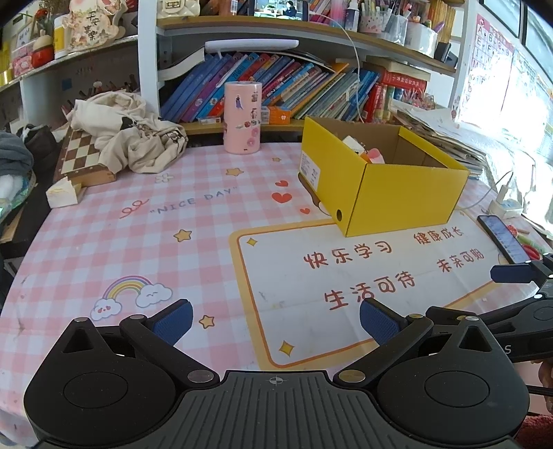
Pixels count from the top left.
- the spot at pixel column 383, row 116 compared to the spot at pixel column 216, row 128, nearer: the spot at pixel column 216, row 128
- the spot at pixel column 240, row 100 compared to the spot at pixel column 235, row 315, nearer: the spot at pixel column 235, row 315
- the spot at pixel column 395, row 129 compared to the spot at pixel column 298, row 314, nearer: the spot at pixel column 298, row 314
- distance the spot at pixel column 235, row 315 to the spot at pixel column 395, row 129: 50.9 cm
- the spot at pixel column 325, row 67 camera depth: 62.0 cm
